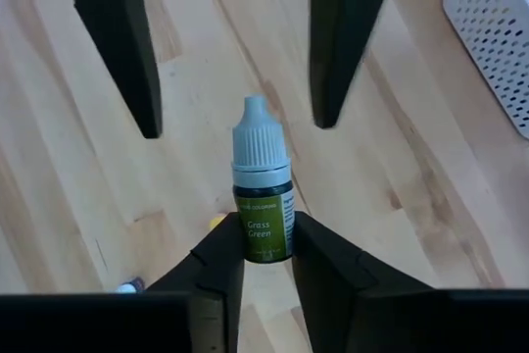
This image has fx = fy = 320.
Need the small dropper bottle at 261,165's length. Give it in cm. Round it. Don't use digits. five centimetres
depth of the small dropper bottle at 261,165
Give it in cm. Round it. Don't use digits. nine centimetres
